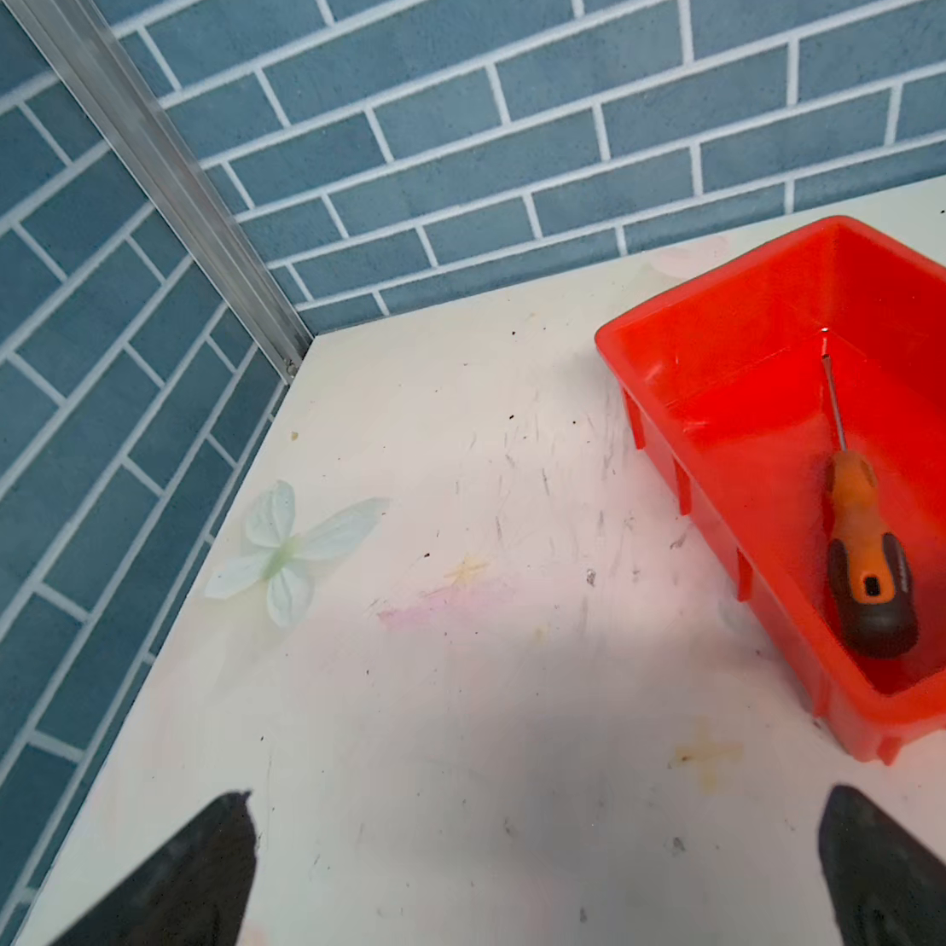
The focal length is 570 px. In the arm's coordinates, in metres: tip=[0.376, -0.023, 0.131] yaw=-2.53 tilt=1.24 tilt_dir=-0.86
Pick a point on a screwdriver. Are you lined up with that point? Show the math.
Screwdriver: at (868, 574)
Going straight down, the gripper lands at: (637, 920)
Gap right in the picture: about 0.095 m
Gap up in the picture: about 0.082 m
Picture right, in the arm's axes = (cos(yaw), sin(yaw)) = (cos(-2.53), sin(-2.53)) = (-0.819, -0.574)
Picture up, in the arm's axes = (-sin(yaw), cos(yaw)) = (0.574, -0.819)
Move = gap right * picture right + gap up * picture up = 0.095 * (-0.819, -0.574) + 0.082 * (0.574, -0.819) = (-0.031, -0.122) m
Target = tip + move = (0.376, -0.023) + (-0.031, -0.122) = (0.345, -0.145) m
Distance to move = sqrt((-0.031)^2 + (-0.122)^2) = 0.126 m
Lined up (within 0.02 m)? 0.126 >= 0.02, so no
